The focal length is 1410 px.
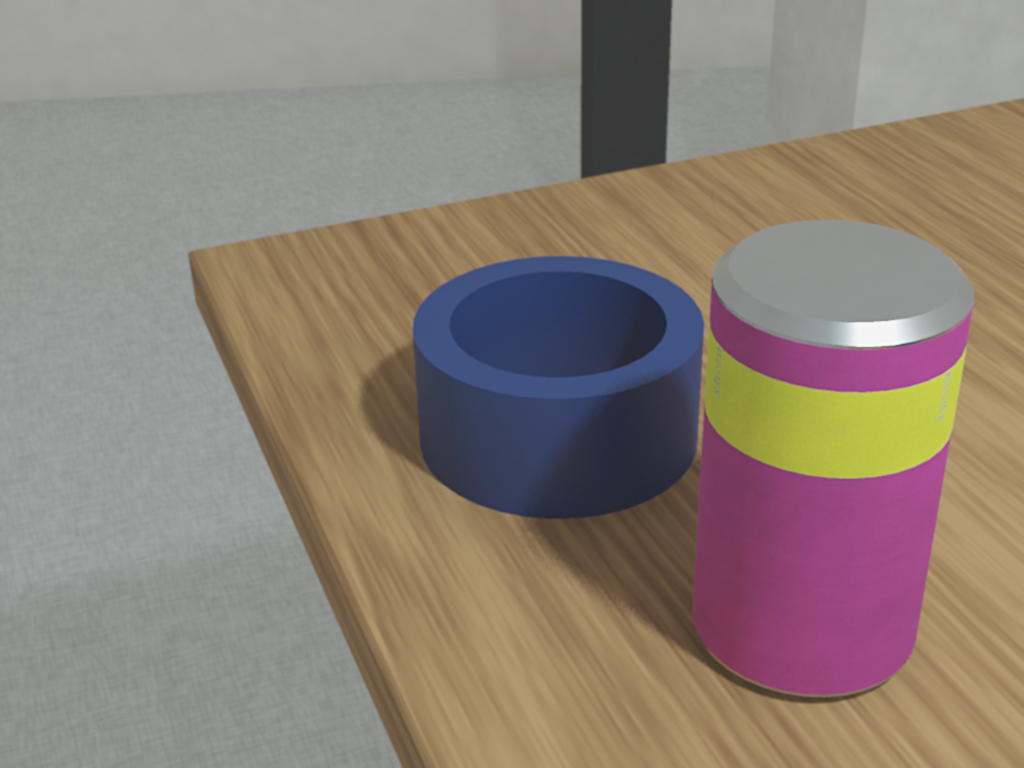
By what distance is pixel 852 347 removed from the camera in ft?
1.11

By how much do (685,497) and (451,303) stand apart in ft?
0.35

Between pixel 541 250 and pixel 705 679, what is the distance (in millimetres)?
284

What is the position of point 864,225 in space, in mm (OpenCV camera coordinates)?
(96, -43, 384)

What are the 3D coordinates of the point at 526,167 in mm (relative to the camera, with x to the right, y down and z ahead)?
(25, -377, 2462)

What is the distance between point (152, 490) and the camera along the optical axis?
65.59 inches

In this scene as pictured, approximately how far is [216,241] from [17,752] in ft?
3.55

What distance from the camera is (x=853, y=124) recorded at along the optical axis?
1.57 meters

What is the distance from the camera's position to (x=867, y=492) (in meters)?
0.36

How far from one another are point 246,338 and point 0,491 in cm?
120.2

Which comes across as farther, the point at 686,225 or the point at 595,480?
the point at 686,225

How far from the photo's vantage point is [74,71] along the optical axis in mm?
2777

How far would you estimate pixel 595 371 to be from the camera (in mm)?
545

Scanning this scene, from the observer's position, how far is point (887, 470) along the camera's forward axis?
35.7 cm

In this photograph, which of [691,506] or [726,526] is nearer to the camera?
[726,526]

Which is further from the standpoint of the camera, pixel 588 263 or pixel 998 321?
pixel 998 321

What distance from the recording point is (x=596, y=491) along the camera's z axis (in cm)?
47.1

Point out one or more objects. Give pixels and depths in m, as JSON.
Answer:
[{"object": "can", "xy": [824, 451], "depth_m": 0.354}]
